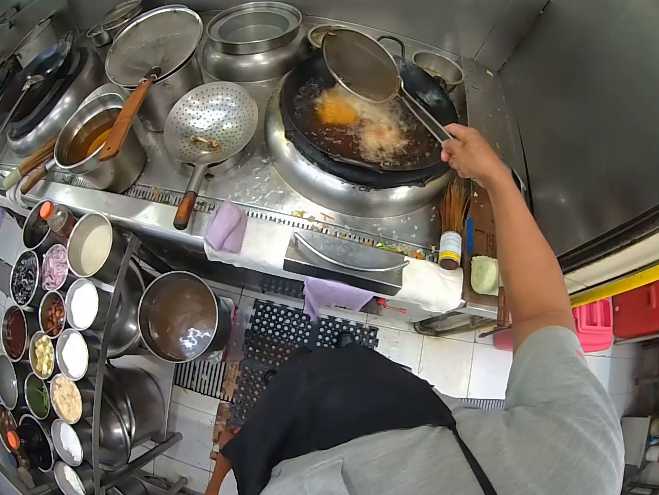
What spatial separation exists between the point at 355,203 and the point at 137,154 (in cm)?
62.1

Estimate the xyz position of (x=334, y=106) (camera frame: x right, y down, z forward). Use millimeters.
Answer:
(7, -349, 693)

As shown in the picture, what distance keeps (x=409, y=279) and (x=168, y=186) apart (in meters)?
0.656

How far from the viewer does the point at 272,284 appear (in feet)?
4.491

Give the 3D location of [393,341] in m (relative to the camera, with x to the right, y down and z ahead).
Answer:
(0.297, 0.437, 1.350)

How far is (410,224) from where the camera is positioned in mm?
749

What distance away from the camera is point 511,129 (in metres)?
0.863

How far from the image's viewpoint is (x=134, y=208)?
642 millimetres

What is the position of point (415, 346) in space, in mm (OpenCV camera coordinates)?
(411, 473, 1359)

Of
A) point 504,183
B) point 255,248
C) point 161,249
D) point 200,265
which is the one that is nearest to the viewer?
point 504,183

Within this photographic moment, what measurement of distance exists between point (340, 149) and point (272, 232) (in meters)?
0.233

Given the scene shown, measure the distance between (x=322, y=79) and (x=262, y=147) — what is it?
24.8 cm

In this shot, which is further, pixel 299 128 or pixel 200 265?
pixel 200 265

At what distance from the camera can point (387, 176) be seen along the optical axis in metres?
0.659

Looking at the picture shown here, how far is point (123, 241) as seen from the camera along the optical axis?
2.101 ft

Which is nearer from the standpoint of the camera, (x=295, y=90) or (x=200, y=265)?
(x=295, y=90)

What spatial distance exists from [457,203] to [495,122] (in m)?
0.436

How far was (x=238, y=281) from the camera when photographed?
1318 millimetres

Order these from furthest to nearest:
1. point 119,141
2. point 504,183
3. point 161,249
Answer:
point 161,249, point 119,141, point 504,183

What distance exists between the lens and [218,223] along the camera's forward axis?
58.4cm

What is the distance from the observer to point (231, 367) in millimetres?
1248

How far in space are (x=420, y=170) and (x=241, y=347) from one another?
1079mm
